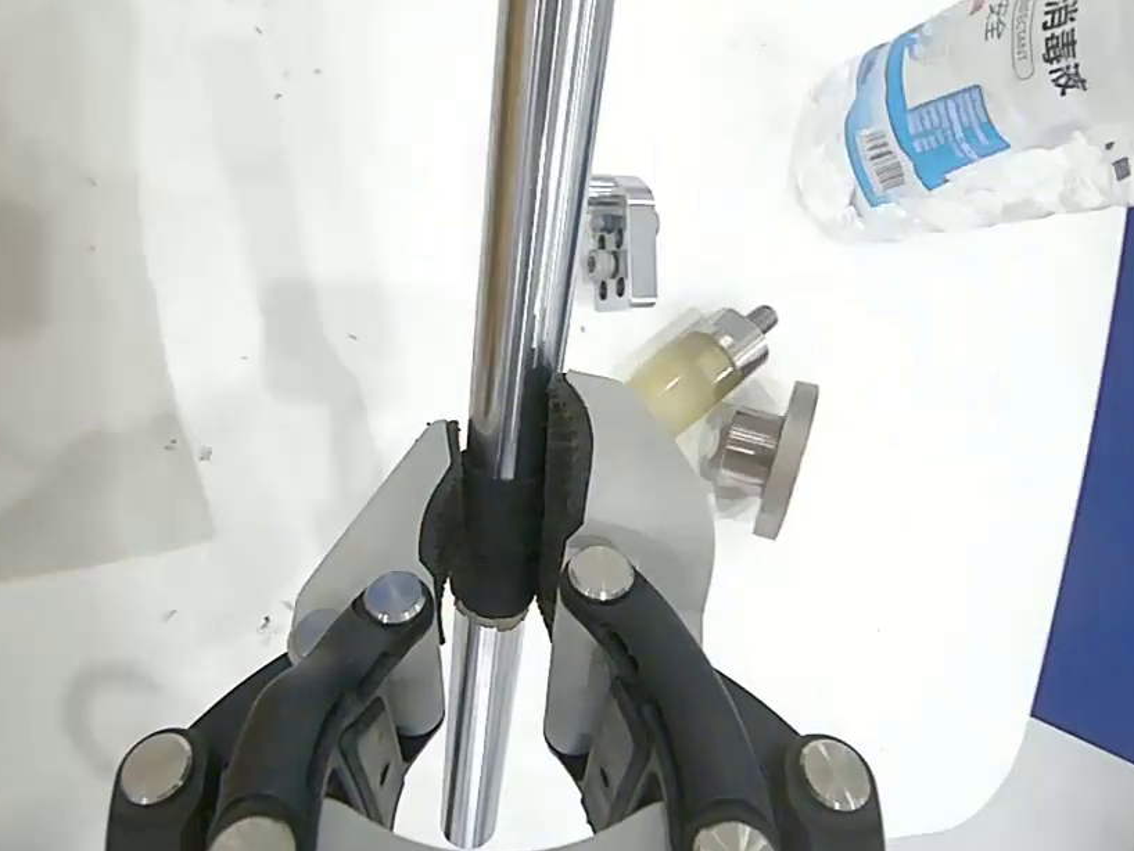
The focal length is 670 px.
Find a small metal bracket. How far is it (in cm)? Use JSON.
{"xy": [617, 244], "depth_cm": 21.9}
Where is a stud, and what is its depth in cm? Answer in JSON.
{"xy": [753, 453], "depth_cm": 22.9}
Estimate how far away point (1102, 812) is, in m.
1.423
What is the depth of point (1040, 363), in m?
0.308
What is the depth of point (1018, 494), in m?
0.313
